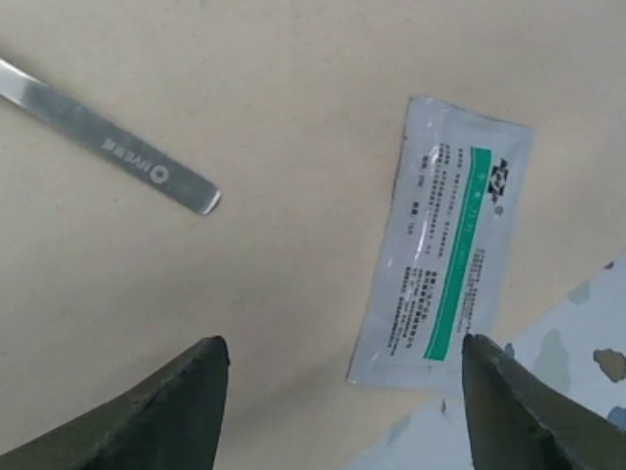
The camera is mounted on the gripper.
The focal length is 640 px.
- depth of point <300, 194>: 19 centimetres
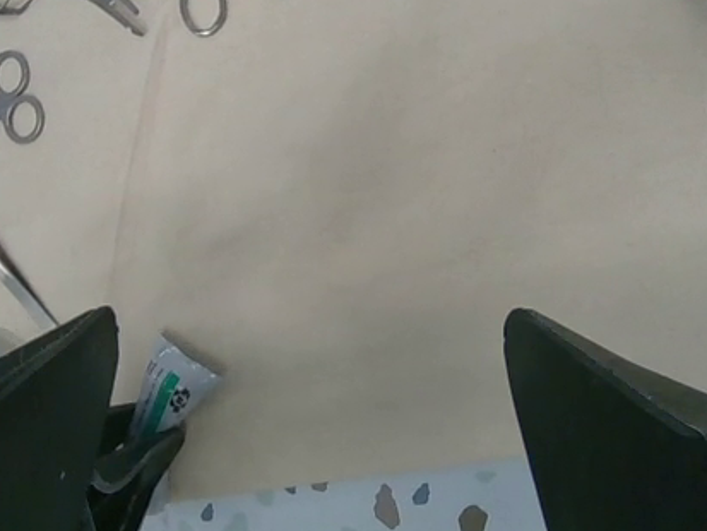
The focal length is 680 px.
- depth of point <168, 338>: 34 centimetres
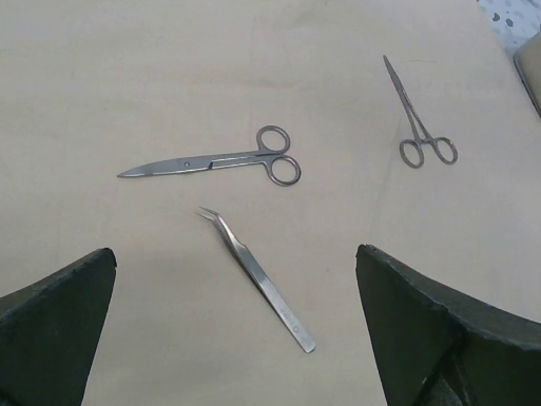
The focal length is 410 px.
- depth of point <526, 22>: 54 centimetres
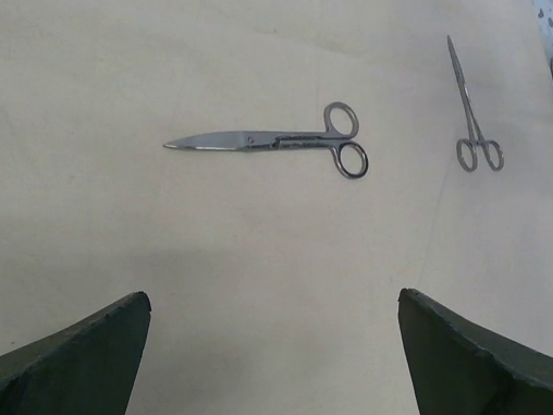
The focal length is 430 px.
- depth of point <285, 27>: 28 centimetres
